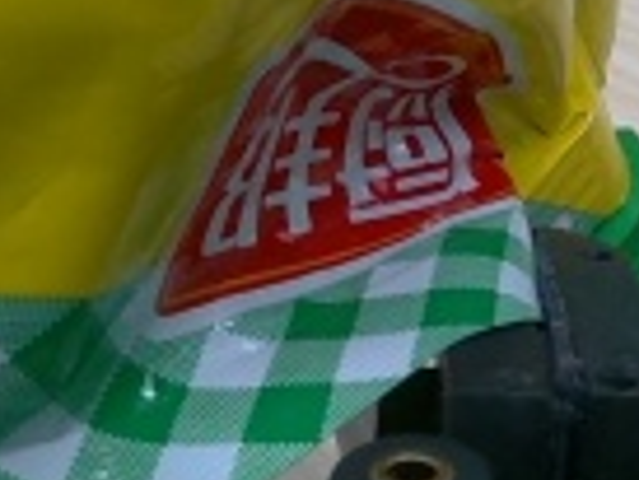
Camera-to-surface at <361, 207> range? about 0.09 metres
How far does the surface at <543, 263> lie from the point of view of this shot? about 0.10 metres
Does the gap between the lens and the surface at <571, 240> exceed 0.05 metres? yes
